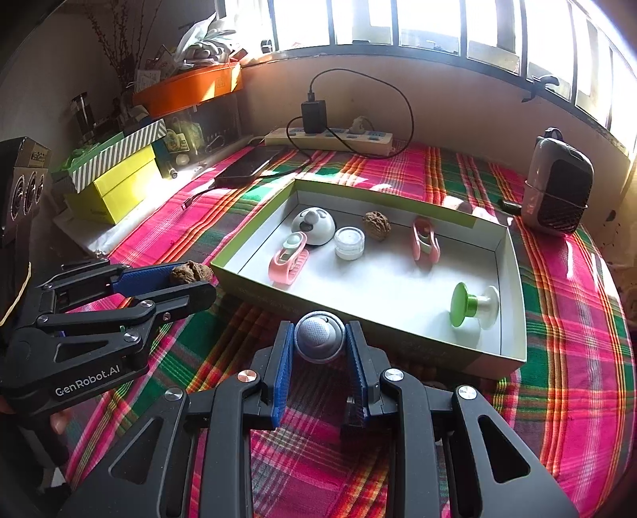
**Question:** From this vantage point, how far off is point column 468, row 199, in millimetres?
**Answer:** 289

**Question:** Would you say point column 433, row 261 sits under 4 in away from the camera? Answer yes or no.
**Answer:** No

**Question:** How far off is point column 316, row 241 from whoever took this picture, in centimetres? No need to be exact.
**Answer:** 23

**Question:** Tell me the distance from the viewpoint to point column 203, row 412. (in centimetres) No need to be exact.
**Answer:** 6

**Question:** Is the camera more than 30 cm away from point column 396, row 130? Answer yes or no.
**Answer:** Yes

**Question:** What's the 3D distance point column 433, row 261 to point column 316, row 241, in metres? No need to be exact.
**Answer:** 0.11

